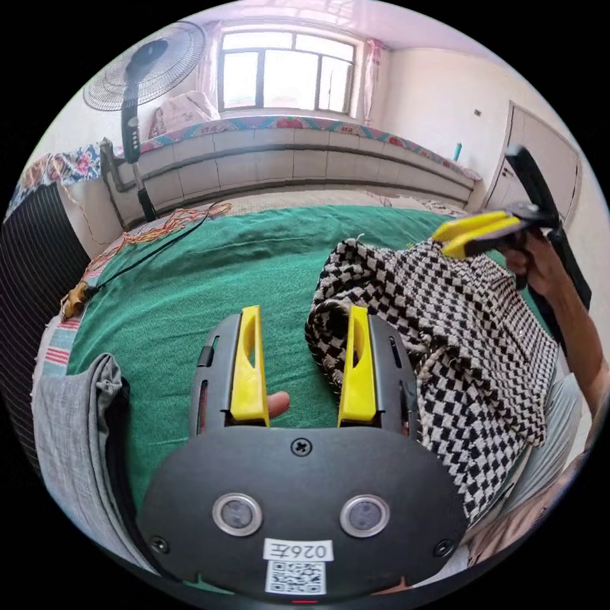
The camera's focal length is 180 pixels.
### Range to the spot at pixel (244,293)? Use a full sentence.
The spot at pixel (244,293) appears at a camera distance of 0.324 m.

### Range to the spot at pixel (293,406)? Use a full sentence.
The spot at pixel (293,406) appears at a camera distance of 0.212 m.

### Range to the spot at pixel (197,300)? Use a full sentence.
The spot at pixel (197,300) appears at a camera distance of 0.314 m.

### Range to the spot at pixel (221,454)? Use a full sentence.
The spot at pixel (221,454) appears at a camera distance of 0.042 m.

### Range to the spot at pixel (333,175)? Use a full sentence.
The spot at pixel (333,175) appears at a camera distance of 1.187 m.

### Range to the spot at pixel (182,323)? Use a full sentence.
The spot at pixel (182,323) appears at a camera distance of 0.281 m.

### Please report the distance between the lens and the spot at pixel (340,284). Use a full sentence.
Relative to the camera, the spot at pixel (340,284) sits at a depth of 0.282 m.

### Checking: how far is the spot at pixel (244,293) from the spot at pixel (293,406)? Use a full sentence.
The straight-line distance between the spot at pixel (244,293) and the spot at pixel (293,406) is 0.216 m.

